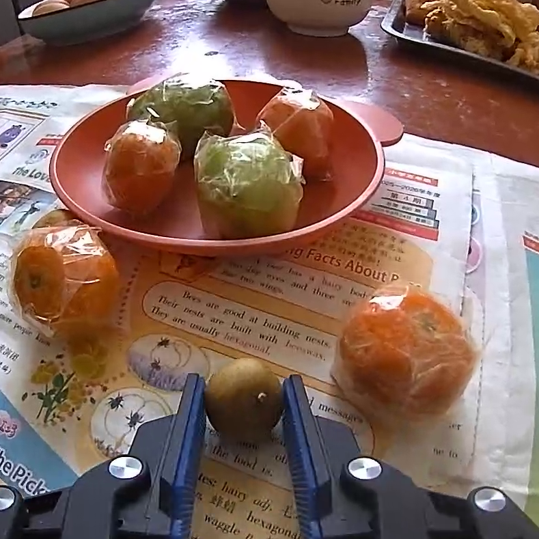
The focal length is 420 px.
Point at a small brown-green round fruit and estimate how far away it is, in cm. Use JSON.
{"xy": [242, 395], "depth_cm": 11.0}
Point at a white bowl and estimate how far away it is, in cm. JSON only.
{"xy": [314, 3], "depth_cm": 30.9}
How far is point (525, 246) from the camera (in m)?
0.164
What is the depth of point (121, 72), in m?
0.317
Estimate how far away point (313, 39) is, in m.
0.350
